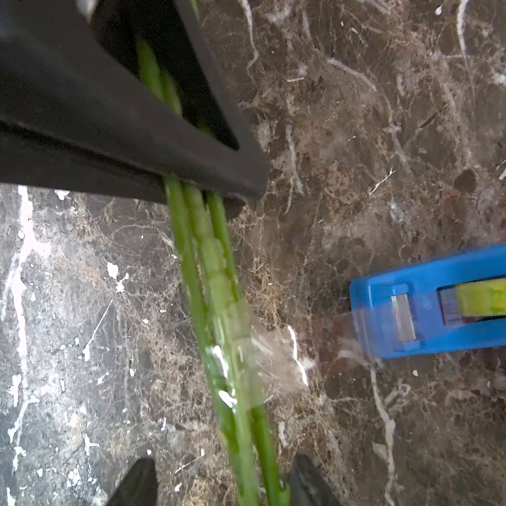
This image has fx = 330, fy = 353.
Work out how far the gripper fingertips are from the blue dispenser @ (411, 306). Report lengths in inches. A rough figure will do.
Answer: 6
